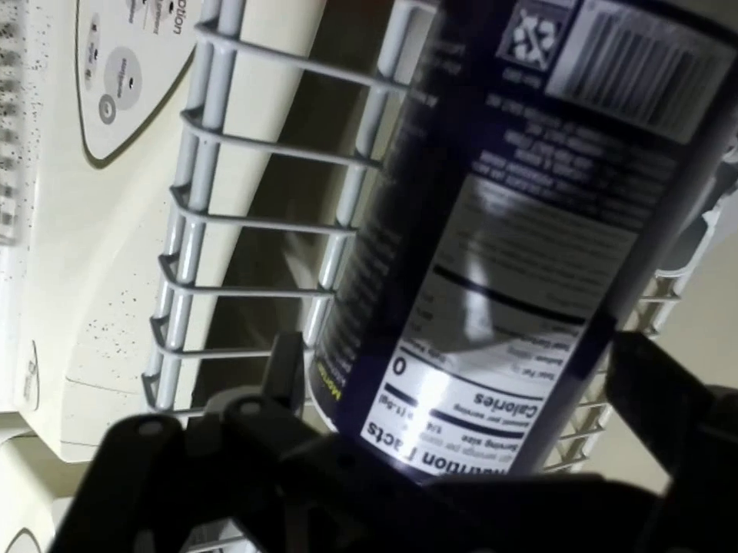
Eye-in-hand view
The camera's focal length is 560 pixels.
> Give an estimate of the distance between the can near column 510, row 237 and the point at column 334, row 398. [cm] Tell me briefly.
Around 7.1 cm.
> How much distance separates the camera from the can near column 510, row 237 in cm? Tell me briefly.
Roughly 13.0 cm.
> what depth is the point at column 101, row 83 at
[cm] Tell me briefly.
Maybe 35.4 cm.
> What distance separates the point at column 539, row 136 from the camera in cm? Tell me briefly.
Depth: 12.2 cm.
> what is distance of the point at column 410, row 461 to the camera
[cm] Tell me briefly.
I'd estimate 15.4 cm.
> Judging from the image, how far is the point at column 101, row 83 from the point at column 218, row 287 in cm? Tell me briefly.
My estimate is 24.4 cm.
> Quick one: the point at column 301, row 461 or the point at column 334, row 398, which is farther out from the camera? Tell me briefly.
The point at column 334, row 398 sits farther back.
> I'd like the distance from the camera to the point at column 67, row 170. [cm] Tell me briefly.
The camera is 38.9 cm from the point at column 67, row 170.
